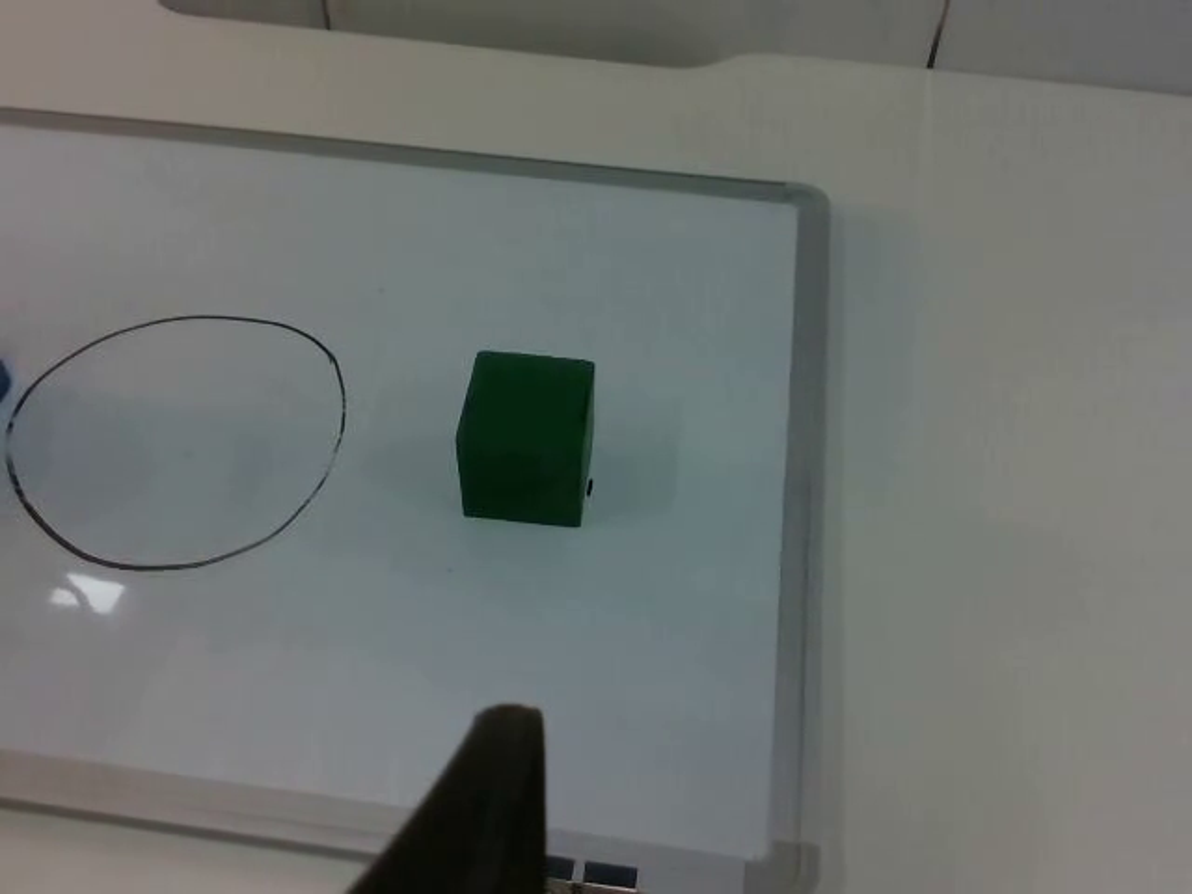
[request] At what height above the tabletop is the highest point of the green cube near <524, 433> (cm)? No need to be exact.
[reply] 6
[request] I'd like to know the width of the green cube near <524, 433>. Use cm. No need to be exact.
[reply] 5
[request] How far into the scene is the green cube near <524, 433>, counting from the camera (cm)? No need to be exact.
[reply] 43
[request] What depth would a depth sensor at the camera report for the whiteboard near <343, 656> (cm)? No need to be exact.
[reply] 43
